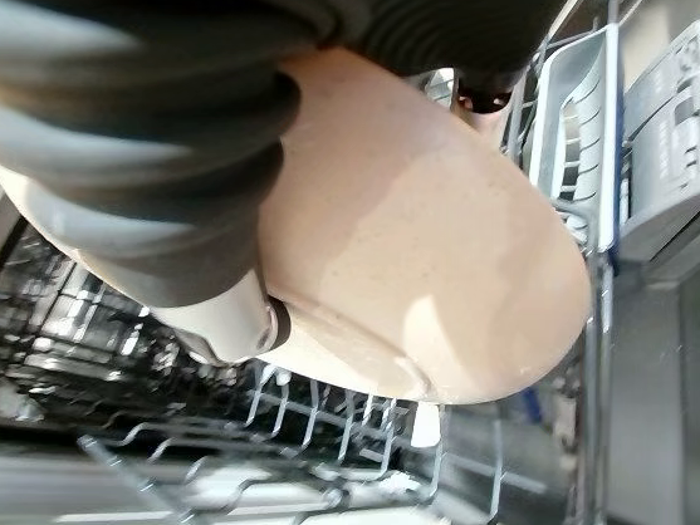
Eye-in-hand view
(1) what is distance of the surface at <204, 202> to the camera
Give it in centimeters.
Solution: 5.8 cm.
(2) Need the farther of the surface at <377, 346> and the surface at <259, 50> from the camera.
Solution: The surface at <377, 346>.
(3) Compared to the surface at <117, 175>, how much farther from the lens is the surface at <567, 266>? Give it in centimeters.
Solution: 5.0 cm.
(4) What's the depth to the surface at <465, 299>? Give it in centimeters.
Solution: 9.7 cm.
